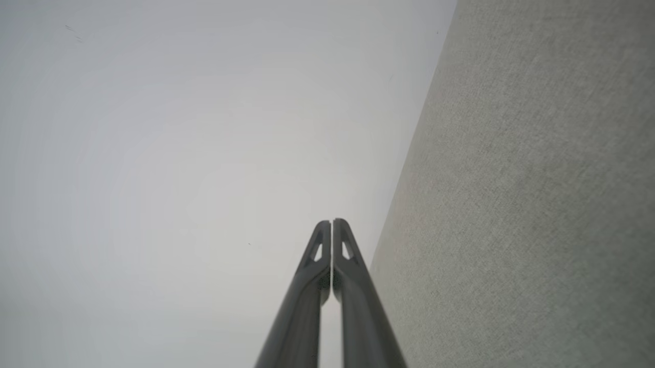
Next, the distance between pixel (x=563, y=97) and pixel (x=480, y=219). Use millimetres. About 110 mm.
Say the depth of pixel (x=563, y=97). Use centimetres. About 15.2 cm.
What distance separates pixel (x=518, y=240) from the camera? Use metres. About 0.176 m.
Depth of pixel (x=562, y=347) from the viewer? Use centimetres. About 14.0 cm.
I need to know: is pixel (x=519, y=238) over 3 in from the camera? Yes.
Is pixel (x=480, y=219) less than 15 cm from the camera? No.
